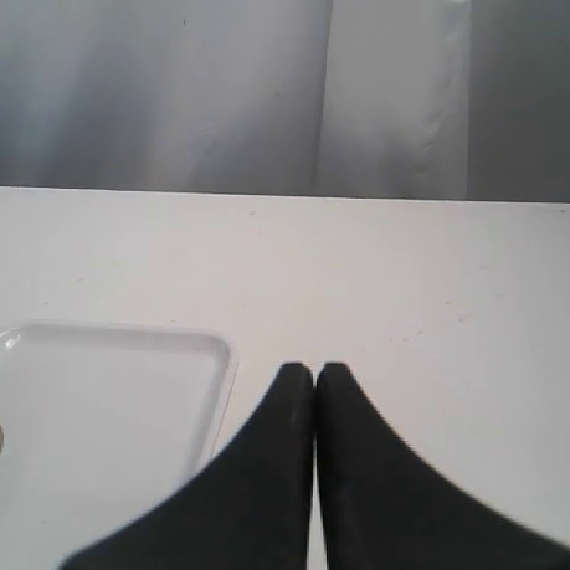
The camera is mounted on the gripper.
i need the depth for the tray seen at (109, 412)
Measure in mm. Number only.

422

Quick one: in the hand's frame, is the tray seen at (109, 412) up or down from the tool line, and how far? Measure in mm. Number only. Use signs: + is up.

-164

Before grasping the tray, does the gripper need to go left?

Yes.

